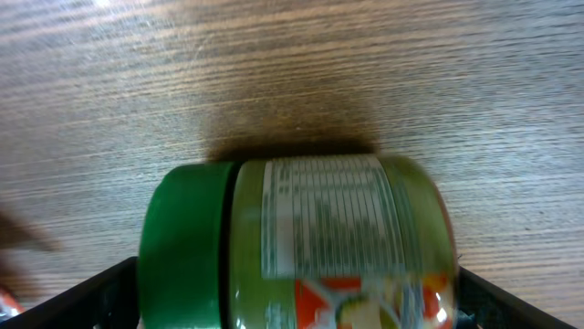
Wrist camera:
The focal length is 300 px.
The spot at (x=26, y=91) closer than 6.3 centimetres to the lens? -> no
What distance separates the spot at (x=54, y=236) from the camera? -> About 15.6 centimetres.
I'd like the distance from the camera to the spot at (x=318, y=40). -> Roughly 9.9 centimetres from the viewpoint.
